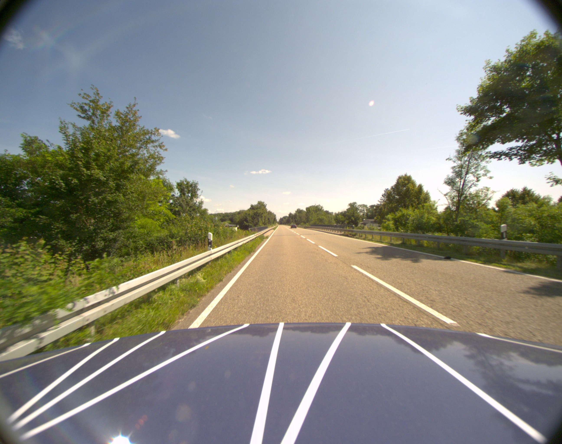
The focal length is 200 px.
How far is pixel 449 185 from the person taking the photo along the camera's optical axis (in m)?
19.3

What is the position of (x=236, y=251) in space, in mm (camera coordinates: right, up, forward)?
(-2279, -1382, 9912)

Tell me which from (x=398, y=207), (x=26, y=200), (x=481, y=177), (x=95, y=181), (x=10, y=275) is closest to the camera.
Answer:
(x=10, y=275)

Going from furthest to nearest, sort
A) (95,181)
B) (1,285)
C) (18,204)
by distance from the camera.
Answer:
(18,204)
(95,181)
(1,285)

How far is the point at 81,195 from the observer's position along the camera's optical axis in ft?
25.2

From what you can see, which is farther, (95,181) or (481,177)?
(481,177)

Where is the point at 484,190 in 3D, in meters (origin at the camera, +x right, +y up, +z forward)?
(18.38, 3.07, 17.93)

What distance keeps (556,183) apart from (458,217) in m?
8.17

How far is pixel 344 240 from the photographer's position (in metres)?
17.2

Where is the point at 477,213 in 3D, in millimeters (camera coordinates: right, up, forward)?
(17587, 934, 17797)

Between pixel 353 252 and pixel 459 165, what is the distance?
18.1 meters

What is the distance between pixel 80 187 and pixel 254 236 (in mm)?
10903

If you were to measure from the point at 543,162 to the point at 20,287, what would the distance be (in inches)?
814

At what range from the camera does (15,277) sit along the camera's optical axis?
4.17 m

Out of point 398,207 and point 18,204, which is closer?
point 18,204

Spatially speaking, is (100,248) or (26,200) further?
(26,200)

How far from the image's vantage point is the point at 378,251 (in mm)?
10798

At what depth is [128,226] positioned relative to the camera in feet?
36.7

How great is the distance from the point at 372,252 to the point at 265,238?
489 inches

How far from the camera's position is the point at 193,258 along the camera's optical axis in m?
9.86

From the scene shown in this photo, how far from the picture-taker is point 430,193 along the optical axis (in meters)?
29.1

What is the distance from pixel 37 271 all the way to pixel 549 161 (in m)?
20.3

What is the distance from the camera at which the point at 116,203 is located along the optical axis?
747cm
